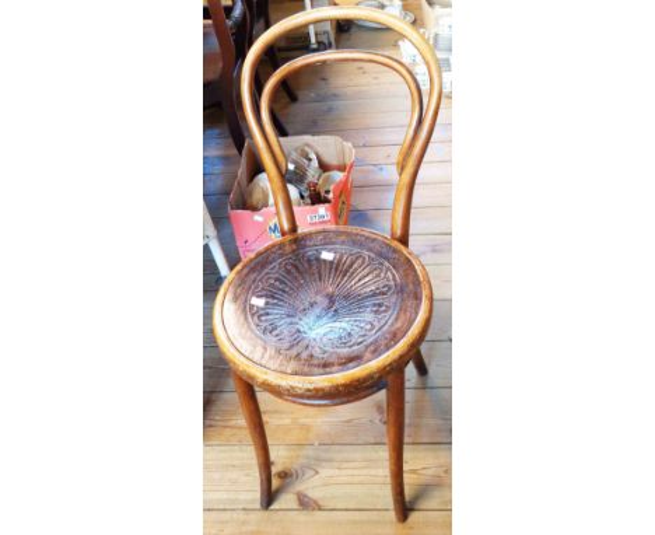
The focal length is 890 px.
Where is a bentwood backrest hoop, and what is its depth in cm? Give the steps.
Position in the image: (409, 156)
Opposite edges: (305, 13), (403, 242)
Size in pixels = sqrt((403 - 305)^2 + (242 - 13)^2) = 249 px
True size ≈ 49.4 cm
Distance from the camera = focal length * true size / size in pixels = 890 * 49.4 / 249 = 176.6 cm
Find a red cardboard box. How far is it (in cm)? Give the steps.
Position in the image: (304, 214)
Opposite edges: (233, 228), (353, 157)
Size in pixels = sqrt((353 - 233)^2 + (228 - 157)^2) = 139 px
True size ≈ 35.8 cm
Distance from the camera = focal length * true size / size in pixels = 890 * 35.8 / 139 = 229.2 cm
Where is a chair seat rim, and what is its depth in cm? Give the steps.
Position in the image: (339, 377)
Opposite edges: (224, 355), (431, 313)
Size in pixels = sqrt((431 - 224)^2 + (355 - 313)^2) = 211 px
True size ≈ 37.3 cm
Distance from the camera = focal length * true size / size in pixels = 890 * 37.3 / 211 = 157.3 cm
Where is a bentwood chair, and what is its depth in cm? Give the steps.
Position in the image: (328, 276)
Opposite edges: (265, 507), (349, 7)
Size in pixels = sqrt((349 - 265)^2 + (507 - 7)^2) = 507 px
True size ≈ 94.9 cm
Distance from the camera = focal length * true size / size in pixels = 890 * 94.9 / 507 = 166.6 cm
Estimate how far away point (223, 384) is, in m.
2.188
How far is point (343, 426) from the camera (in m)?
2.048
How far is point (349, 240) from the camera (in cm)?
179.9
